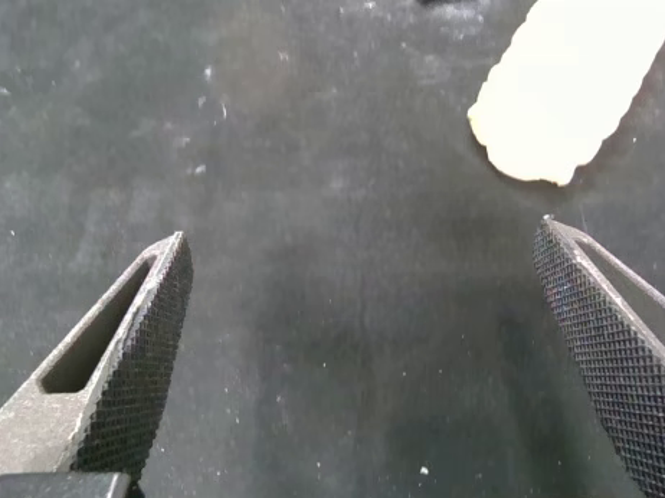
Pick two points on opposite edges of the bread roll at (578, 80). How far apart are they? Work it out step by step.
Real span ≈ 5.9 cm
Edge pixels: (512, 39), (627, 110)
Span in pixels = √((627 - 512)² + (110 - 39)²) = 135 px
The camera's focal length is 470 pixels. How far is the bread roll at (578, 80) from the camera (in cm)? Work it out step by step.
Depth = focal length × real span / span in pixels = 470 × 5.9 / 135 = 20.5 cm
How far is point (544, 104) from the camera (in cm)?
19.1
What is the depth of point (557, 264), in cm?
10.7
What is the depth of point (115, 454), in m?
0.078
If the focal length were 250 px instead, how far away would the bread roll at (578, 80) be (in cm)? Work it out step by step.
Depth = focal length × real span / span in pixels = 250 × 5.9 / 135 = 10.9 cm
